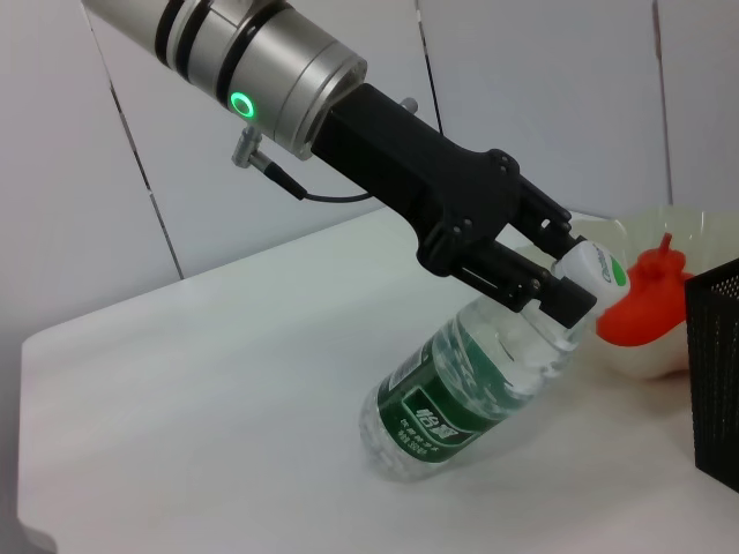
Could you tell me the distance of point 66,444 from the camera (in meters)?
0.567

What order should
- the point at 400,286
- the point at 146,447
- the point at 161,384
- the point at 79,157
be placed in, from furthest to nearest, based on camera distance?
1. the point at 79,157
2. the point at 400,286
3. the point at 161,384
4. the point at 146,447

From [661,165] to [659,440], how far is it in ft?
1.103

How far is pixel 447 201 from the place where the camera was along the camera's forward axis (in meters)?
0.317

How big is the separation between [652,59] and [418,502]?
44.8 centimetres

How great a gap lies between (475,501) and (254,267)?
0.540m

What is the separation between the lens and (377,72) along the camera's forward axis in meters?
0.937

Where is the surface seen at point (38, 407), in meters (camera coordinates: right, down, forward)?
(-0.307, 0.118, 0.641)

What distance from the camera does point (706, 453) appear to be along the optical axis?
367 mm

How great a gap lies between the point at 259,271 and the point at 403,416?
49.4 centimetres

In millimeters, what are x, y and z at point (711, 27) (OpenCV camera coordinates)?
(266, -200, 561)

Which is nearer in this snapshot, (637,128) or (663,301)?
(663,301)

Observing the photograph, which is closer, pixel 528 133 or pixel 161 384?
pixel 161 384

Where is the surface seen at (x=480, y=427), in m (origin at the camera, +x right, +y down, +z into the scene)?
(0.056, 0.081, 0.379)

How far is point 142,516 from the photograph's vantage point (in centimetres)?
45.5

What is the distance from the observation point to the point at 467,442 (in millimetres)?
397

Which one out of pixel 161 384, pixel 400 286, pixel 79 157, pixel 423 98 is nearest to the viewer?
pixel 161 384

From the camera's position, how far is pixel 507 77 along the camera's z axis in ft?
2.685

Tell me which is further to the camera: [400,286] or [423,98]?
[423,98]

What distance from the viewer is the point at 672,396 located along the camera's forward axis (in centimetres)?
44.4

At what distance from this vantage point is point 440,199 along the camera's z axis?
12.46 inches

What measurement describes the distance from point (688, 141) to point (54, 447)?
0.594 meters

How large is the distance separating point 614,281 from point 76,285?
70.3 cm
